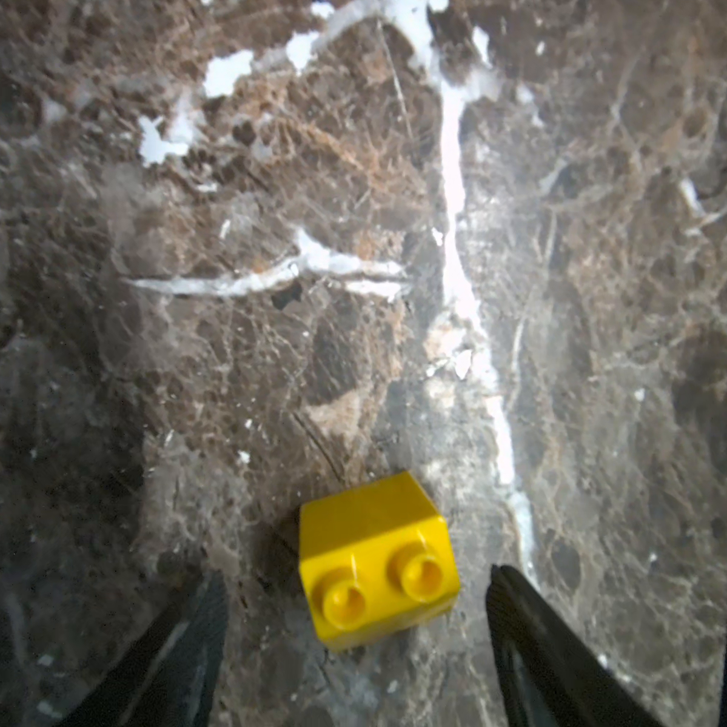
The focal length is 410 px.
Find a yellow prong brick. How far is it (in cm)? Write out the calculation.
Location: (379, 569)
Edge pixels: (302, 584), (448, 537)
Span in pixels = √((448 - 302)² + (584 - 537)²) = 153 px
True span ≈ 3.1 cm
Depth = focal length · true span / span in pixels = 410 · 3.1 / 153 = 8.3 cm
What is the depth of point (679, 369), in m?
0.122
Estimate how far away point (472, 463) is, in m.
0.116
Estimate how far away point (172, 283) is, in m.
0.105
